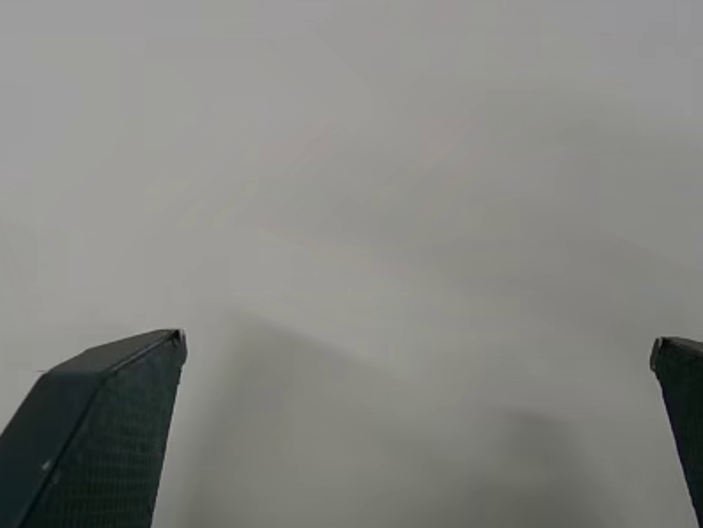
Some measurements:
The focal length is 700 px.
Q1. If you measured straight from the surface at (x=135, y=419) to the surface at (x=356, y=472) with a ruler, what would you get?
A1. roughly 39mm

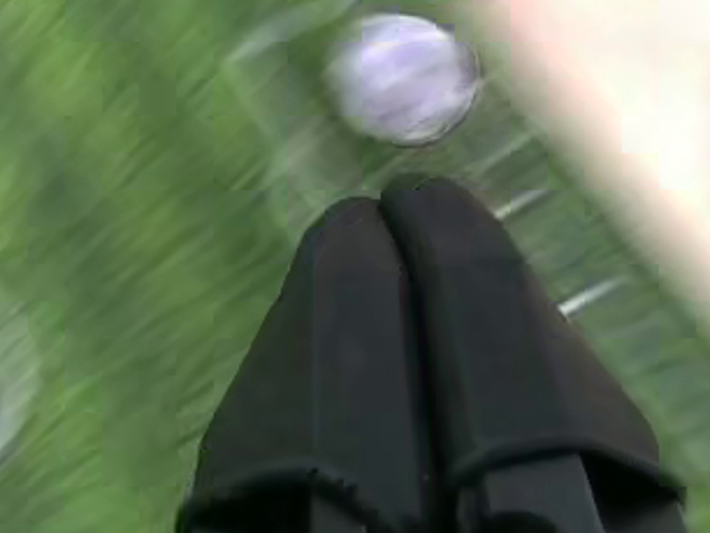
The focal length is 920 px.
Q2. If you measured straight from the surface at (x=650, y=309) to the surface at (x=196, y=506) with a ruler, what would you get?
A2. roughly 135mm

